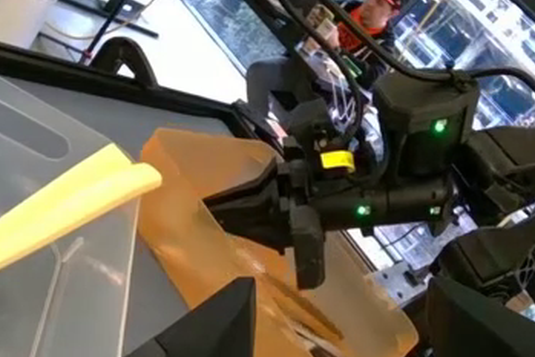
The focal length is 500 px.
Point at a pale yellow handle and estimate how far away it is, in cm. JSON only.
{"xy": [108, 180], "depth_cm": 25.5}
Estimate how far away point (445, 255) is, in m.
0.541
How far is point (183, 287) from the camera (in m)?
0.371
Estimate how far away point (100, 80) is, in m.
0.478
